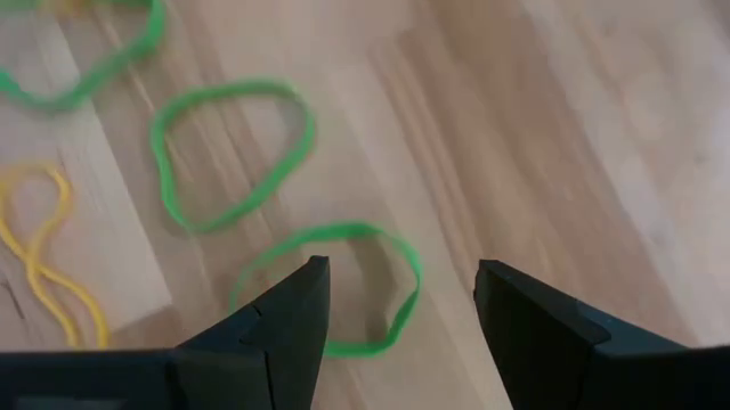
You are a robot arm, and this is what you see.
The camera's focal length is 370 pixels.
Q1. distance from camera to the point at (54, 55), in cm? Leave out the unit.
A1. 14.1

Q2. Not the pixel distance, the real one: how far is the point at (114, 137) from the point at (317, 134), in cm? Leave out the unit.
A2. 7.7

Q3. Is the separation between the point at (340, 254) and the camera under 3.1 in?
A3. No

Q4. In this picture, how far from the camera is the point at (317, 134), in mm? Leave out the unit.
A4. 135

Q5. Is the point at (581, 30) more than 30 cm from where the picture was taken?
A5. No

